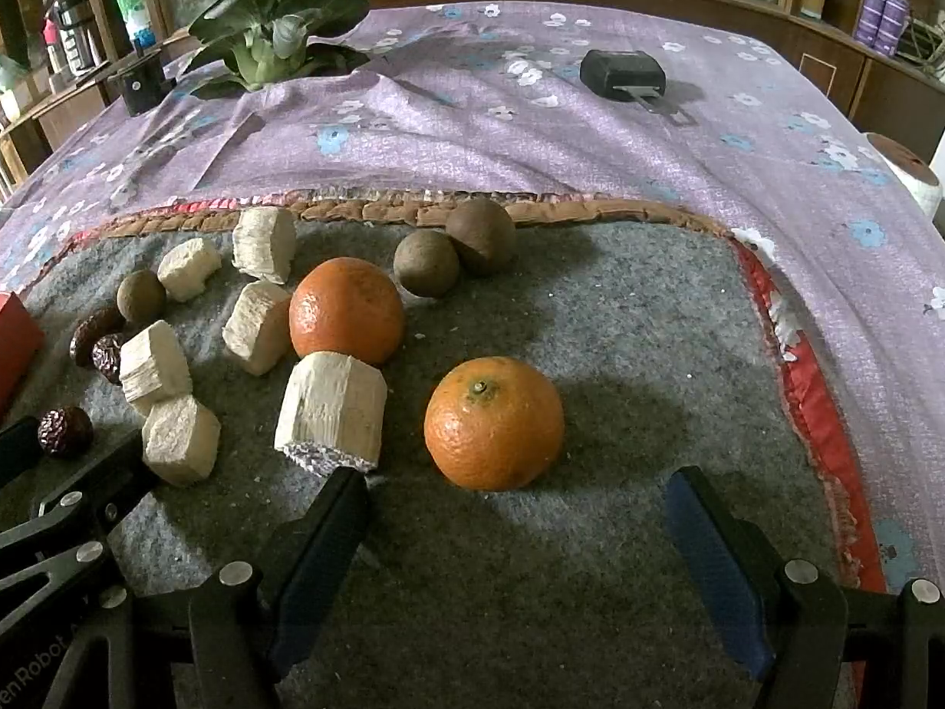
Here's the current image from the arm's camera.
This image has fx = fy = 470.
Operator: Knock the pale cut fruit chunk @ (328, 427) into the orange @ (495, 420): which way does the orange @ (495, 420) go on camera, right or left?
Robot: right
Operator: Which side of the pale cut fruit chunk needs a block so the orange @ (495, 420) can't slide sideways into it, right or left, from the camera's view?
Robot: right
